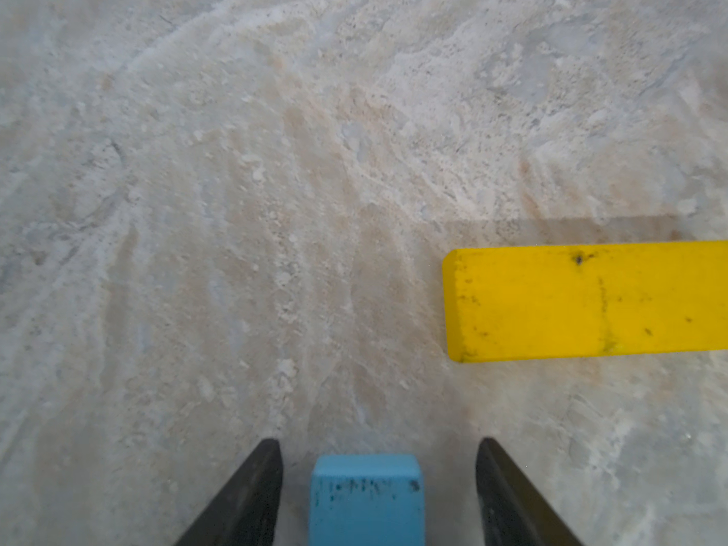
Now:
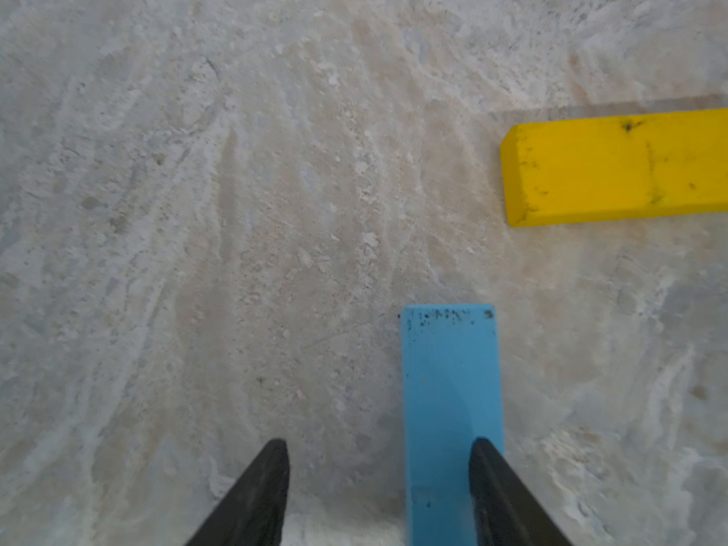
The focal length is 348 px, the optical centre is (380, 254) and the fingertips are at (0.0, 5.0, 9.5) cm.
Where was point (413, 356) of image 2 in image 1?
[319, 540]
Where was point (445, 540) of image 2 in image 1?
out of view
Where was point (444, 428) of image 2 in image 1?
out of view
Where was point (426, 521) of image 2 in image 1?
out of view
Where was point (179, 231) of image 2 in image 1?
[52, 350]
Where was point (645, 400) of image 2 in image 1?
out of view
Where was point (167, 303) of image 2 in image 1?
[25, 443]
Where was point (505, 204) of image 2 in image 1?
[445, 331]
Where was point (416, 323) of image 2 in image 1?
[324, 496]
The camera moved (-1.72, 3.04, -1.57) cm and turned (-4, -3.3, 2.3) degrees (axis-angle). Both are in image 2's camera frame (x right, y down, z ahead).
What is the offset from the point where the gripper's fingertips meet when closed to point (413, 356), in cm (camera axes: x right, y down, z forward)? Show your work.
Match in image 1: (319, 540)
Lens distortion: small
Corrected for the turn = (319, 540) rotated by (4, 3.3, -2.3) degrees = (352, 501)
Disparity in y = 501 − 356 = 145 px
Pixels from centre = 501 − 254 = 247 px
Depth = (focal length × move down − pixels from centre × move ahead) / disparity = (348 × 3.04 − 247 × (-1.57)) / 145 = (1057.92 − (-387.79)) / 145 = 1445.71 / 145 = 10.0 cm
Right of the camera ≈ 1.0 cm
Down from the camera ≈ 2.7 cm
From the fingertips = (right, down, depth) − fingertips = (1.0, 2.7, 10.0) − (0.0, 5.0, 9.5) = (1.0, -2.3, 0.5) cm
Between the fingers? no
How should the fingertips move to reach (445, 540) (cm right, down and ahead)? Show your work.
Match in image 1: out of view, so can't triangulate
Estimated depth ≈ 9.2 cm
Right of the camera ≈ 1.7 cm
Down from the camera ≈ 7.0 cm
From the fingertips = (right, down, depth) − fingertips = (1.7, 7.0, 9.2) − (0.0, 5.0, 9.5) = (1.7, 2.0, -0.3) cm
Between the fingers? maybe
